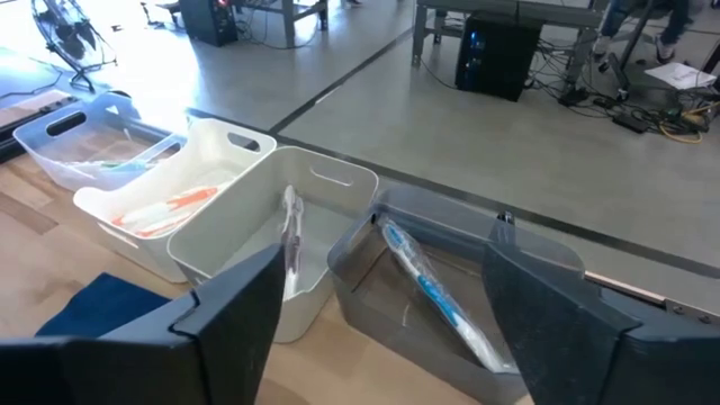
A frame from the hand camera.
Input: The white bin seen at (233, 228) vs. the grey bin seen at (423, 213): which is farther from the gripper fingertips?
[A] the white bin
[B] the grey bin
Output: A
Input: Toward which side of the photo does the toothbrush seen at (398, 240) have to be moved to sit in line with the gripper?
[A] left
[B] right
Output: A
